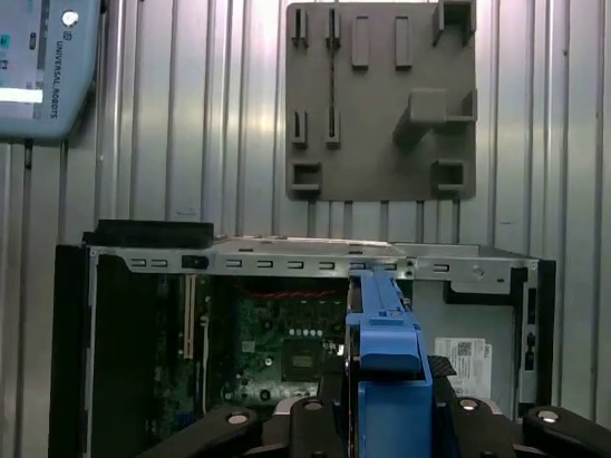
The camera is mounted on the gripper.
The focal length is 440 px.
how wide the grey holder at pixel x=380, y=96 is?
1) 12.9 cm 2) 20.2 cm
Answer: 2
